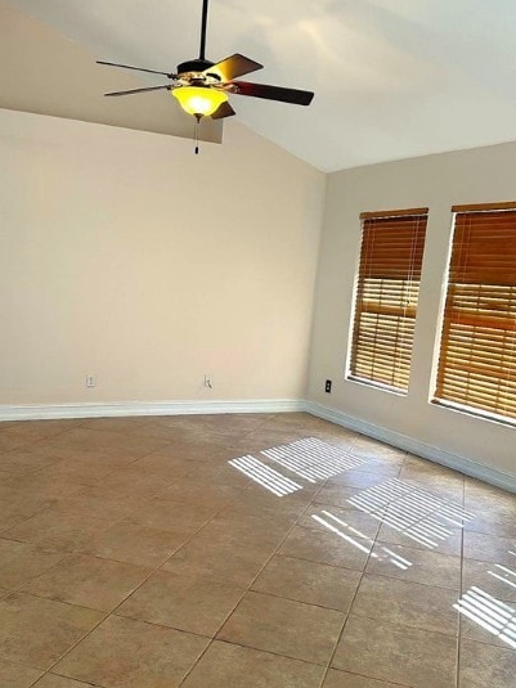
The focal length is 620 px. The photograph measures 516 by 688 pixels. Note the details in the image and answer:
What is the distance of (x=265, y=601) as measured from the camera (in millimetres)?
2808

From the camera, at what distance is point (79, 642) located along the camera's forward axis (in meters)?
2.37

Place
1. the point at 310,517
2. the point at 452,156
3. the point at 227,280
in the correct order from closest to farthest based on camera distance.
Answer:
the point at 310,517 → the point at 452,156 → the point at 227,280

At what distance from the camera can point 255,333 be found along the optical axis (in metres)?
6.54

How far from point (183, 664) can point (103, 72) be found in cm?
519

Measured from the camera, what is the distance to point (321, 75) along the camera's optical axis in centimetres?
473

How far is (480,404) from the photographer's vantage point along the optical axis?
193 inches

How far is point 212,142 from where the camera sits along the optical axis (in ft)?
20.4

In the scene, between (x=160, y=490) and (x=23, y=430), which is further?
(x=23, y=430)

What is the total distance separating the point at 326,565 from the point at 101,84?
468 cm

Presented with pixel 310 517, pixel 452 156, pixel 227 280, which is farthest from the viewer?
pixel 227 280

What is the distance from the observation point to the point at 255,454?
202 inches

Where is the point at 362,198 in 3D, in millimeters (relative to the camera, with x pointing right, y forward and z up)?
(1000, 6156, 1393)

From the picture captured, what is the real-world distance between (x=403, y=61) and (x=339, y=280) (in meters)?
2.56

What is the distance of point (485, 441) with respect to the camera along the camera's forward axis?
4.81 metres

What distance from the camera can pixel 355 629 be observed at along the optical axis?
8.68ft

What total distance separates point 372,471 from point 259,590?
221 centimetres

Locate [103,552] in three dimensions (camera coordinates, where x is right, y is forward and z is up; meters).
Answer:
(-0.80, 3.15, -1.09)

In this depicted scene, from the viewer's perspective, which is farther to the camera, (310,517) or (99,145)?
(99,145)

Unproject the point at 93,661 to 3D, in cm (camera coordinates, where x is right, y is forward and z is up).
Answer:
(-62, 226, -120)

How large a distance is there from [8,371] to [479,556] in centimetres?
414

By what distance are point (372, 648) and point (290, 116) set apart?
4568 millimetres
